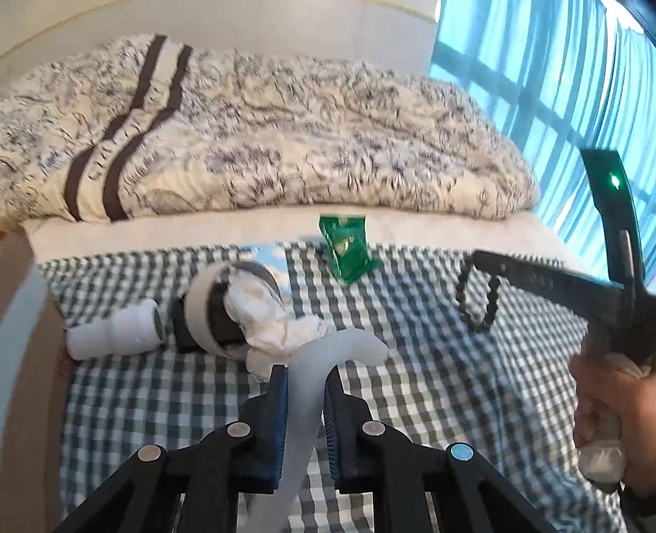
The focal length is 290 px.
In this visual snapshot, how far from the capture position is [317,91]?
640mm

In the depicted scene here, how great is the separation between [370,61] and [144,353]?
125.1cm

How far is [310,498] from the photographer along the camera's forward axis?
0.489ft

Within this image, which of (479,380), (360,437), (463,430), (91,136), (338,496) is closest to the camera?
(360,437)

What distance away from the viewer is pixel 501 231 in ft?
1.682

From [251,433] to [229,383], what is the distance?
159 mm

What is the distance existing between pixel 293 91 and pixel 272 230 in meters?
0.445

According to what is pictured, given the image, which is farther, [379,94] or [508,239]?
[379,94]

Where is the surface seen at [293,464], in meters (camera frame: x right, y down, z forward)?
(-0.013, 0.081, 0.100)

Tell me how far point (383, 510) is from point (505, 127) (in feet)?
5.984

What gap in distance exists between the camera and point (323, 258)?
35.3 centimetres

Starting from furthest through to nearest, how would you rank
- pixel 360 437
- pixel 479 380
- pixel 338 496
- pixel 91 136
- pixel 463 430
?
1. pixel 91 136
2. pixel 479 380
3. pixel 463 430
4. pixel 338 496
5. pixel 360 437

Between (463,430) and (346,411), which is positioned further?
(463,430)

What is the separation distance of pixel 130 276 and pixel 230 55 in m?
0.775

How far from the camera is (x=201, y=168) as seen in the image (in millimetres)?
390

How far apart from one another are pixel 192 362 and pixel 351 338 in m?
0.159

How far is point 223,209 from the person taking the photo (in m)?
0.416

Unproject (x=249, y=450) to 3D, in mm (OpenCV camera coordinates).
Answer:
(-21, 50, 67)

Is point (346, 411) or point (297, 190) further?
point (297, 190)

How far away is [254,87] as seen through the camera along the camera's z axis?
0.626m

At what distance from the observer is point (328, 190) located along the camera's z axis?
0.440 metres

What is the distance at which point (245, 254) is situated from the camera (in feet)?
1.004

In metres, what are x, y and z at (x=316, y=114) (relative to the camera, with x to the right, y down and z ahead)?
(-0.020, -0.364, 0.634)
